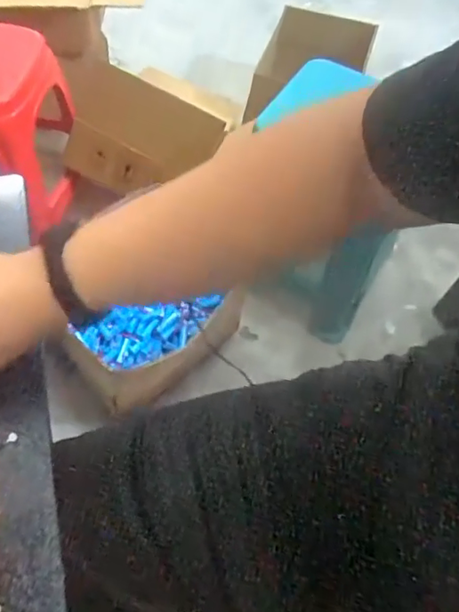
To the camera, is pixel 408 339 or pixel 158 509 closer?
pixel 158 509

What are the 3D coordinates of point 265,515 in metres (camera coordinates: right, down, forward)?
(0.024, 0.168, 0.495)

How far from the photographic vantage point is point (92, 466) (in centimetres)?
48.8

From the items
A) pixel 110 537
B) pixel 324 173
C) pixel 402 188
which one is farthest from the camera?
pixel 110 537

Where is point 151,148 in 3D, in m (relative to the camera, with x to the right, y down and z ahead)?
(-0.170, -0.341, 1.090)

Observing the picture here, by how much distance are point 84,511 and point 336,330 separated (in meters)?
0.85

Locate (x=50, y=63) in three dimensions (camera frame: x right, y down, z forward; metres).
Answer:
(-0.376, -0.506, 1.002)

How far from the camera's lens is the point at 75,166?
3.623ft

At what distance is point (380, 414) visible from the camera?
498mm

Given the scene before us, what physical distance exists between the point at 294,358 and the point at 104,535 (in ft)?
2.67

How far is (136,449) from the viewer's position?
50.2cm

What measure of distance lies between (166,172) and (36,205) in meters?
0.30

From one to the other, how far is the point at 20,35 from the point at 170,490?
92.7cm

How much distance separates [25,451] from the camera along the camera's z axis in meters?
0.37

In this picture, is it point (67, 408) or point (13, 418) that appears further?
point (67, 408)

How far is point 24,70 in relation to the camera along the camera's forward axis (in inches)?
37.19

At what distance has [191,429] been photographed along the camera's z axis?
20.32 inches

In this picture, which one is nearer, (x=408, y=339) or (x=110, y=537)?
(x=110, y=537)

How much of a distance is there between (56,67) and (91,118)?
133 millimetres

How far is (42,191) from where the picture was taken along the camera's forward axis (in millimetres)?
1106

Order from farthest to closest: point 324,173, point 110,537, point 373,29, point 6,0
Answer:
point 373,29, point 6,0, point 110,537, point 324,173

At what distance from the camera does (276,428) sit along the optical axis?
516 millimetres

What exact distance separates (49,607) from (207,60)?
1529 mm
